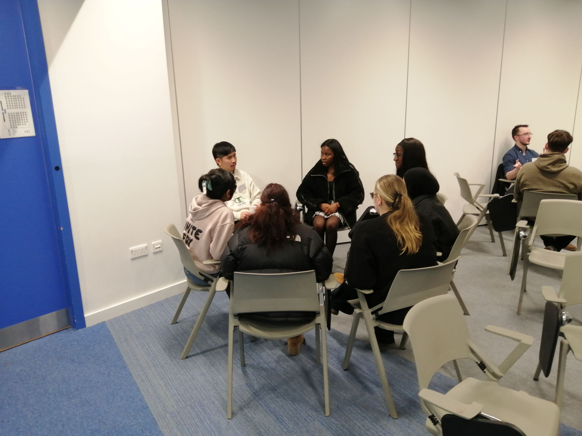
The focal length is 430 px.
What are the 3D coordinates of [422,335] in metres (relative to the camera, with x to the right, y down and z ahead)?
(0.52, 0.46, 1.69)

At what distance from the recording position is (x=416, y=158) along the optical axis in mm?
3594

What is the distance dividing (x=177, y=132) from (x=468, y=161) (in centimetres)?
365

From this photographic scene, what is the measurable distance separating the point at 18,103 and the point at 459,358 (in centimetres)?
289

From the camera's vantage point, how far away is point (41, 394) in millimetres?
2424

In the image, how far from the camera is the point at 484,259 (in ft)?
14.5

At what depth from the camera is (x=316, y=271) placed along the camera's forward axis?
2.32 metres

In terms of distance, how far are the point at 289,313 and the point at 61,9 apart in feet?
7.80

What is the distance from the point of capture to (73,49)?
2811 mm

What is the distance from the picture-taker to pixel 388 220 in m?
2.27

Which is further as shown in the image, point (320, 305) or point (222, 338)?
point (222, 338)

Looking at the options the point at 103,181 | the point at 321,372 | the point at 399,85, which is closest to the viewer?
the point at 321,372

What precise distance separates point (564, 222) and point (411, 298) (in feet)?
6.49

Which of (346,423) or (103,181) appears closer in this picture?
(346,423)

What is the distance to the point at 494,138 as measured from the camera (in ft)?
18.1

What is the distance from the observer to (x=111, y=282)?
10.7 feet

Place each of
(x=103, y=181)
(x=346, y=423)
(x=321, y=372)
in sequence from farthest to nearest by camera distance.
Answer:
(x=103, y=181) → (x=321, y=372) → (x=346, y=423)

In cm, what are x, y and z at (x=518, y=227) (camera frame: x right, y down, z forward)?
(181, 7, 343)

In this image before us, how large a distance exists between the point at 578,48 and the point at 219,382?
6.18m

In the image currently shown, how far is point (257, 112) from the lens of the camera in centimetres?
414

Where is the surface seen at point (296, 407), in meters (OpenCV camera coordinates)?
(0.03, 1.00, 2.28)

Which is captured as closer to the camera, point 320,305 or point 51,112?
point 320,305

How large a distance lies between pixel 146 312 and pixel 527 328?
2819 millimetres
